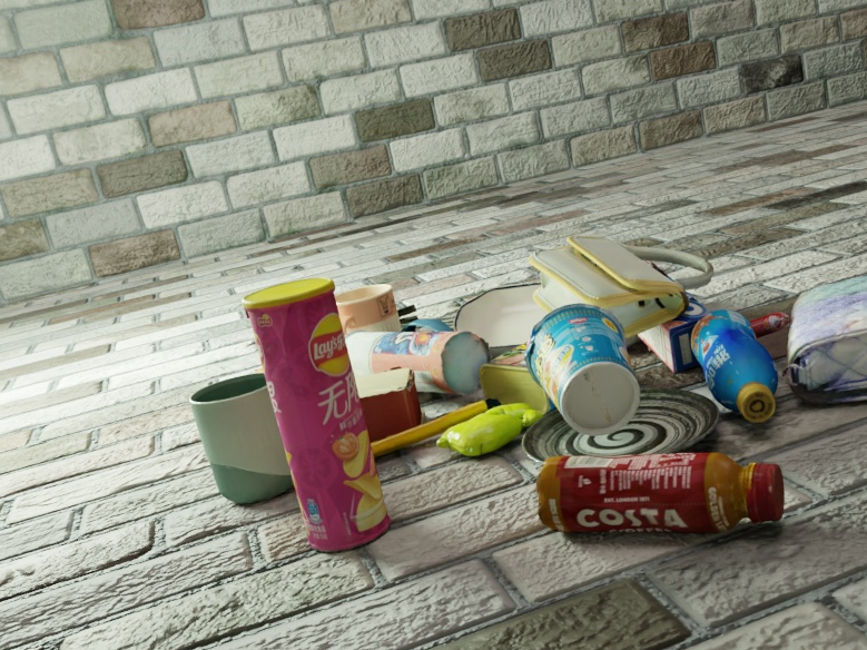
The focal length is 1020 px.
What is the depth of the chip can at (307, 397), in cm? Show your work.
Edges: (286, 281), (353, 548)
Actual span across the line of sight ≈ 22.0 cm
Span in pixels = √((353 − 286)² + (548 − 281)²) = 275 px
Depth = focal length × actual span ÷ span in pixels = 1020 × 22.0 ÷ 275 = 81.6 cm
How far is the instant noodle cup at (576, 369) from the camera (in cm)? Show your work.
Edges: (582, 304), (582, 434)
Actual span across the line of sight ≈ 11.7 cm
Span in pixels = 434 − 304 = 130 px
Depth = focal length × actual span ÷ span in pixels = 1020 × 11.7 ÷ 130 = 91.8 cm
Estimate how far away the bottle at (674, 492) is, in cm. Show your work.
Edges: (537, 492), (784, 492)
Actual span across the line of sight ≈ 17.9 cm
Span in pixels = 784 − 537 = 247 px
Depth = focal length × actual span ÷ span in pixels = 1020 × 17.9 ÷ 247 = 73.9 cm
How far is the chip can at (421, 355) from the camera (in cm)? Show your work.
Edges: (351, 361), (488, 361)
Actual span across the line of sight ≈ 15.4 cm
Span in pixels = 488 − 351 = 137 px
Depth = focal length × actual span ÷ span in pixels = 1020 × 15.4 ÷ 137 = 114.7 cm
